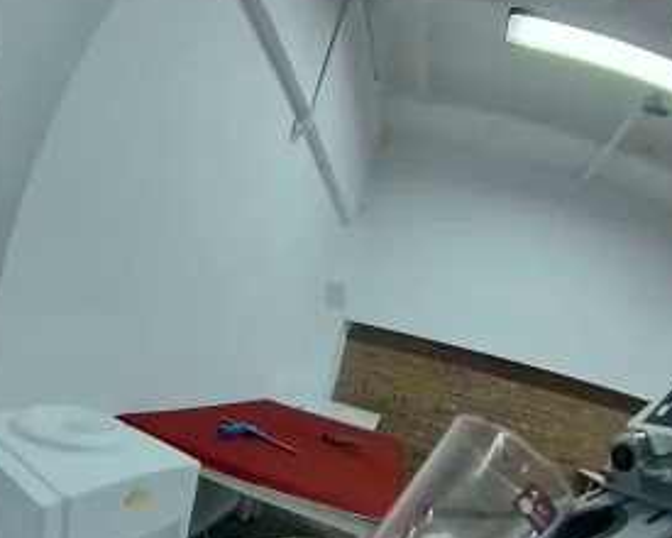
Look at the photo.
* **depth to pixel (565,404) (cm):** 258
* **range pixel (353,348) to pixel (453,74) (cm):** 222
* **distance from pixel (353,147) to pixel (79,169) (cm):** 207
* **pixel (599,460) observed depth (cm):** 238
